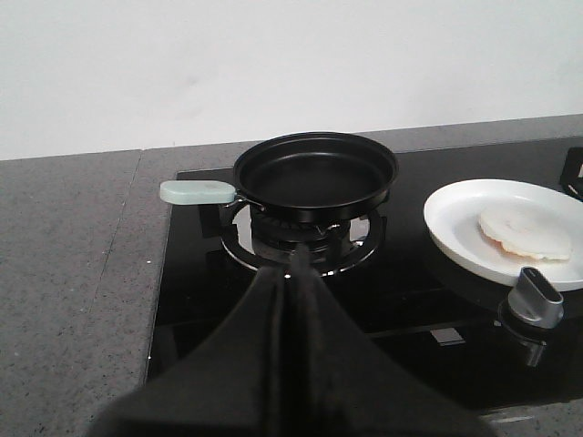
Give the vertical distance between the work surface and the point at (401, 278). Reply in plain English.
The point at (401, 278) is 0.0 inches above the work surface.

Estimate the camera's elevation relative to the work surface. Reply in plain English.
The lens's height over the work surface is 11.5 inches.

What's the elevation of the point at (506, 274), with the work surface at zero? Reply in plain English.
The point at (506, 274) is 1.0 inches above the work surface.

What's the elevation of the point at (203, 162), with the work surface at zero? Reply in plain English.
Relative to the work surface, the height of the point at (203, 162) is 0.0 inches.

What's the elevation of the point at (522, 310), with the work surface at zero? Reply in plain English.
Measured up from the work surface, the point at (522, 310) is at 0.8 inches.

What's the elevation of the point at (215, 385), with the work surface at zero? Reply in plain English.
The point at (215, 385) is 9.3 inches above the work surface.

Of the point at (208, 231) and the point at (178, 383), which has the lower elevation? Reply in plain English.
Of the point at (208, 231) and the point at (178, 383), the point at (208, 231) is lower.

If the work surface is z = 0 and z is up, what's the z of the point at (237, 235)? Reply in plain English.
The point at (237, 235) is 0.6 inches above the work surface.

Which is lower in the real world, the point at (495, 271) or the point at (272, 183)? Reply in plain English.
The one that's lower is the point at (495, 271).

